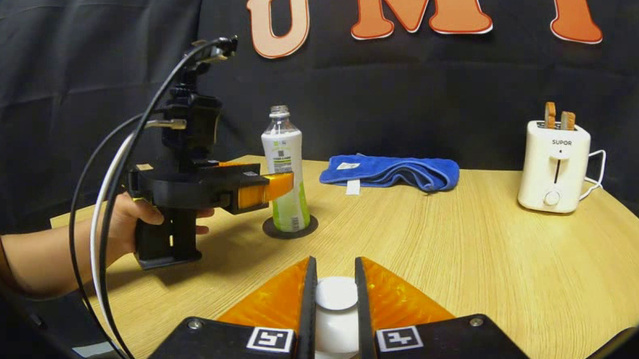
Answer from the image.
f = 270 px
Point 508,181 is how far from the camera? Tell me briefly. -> The range from the camera to point 508,181 is 46.7 centimetres.
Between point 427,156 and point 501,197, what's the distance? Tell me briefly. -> The direct distance between point 427,156 and point 501,197 works out to 24.1 centimetres.
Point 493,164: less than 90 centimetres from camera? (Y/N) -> Y
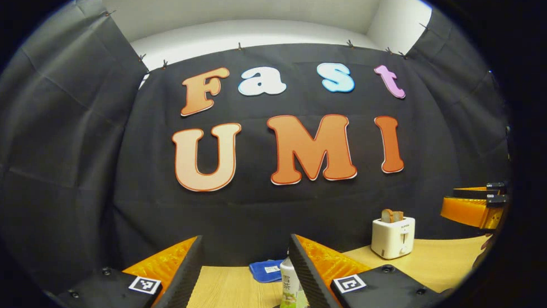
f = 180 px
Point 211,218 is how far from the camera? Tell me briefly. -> The range from the camera to point 211,218 is 57.6 centimetres.
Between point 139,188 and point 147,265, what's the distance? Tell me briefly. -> The direct distance between point 139,188 and point 147,265 works out to 69.9 centimetres.
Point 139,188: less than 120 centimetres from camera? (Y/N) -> Y
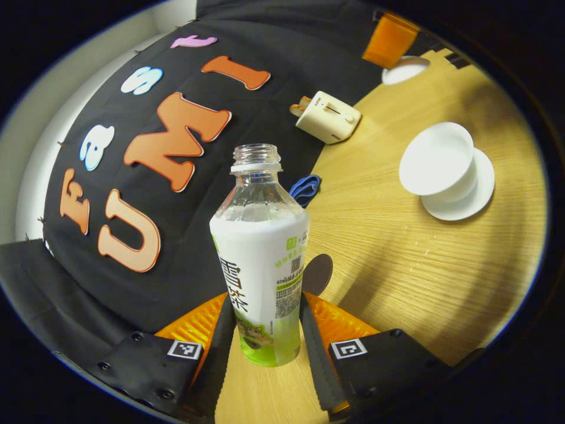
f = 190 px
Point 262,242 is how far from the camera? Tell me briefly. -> The range from the camera to point 262,242 is 7.6 centimetres.
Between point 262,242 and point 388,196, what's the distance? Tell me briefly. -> The direct distance between point 262,242 and point 388,196 works out to 21.0 centimetres.
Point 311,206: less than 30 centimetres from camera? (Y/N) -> N
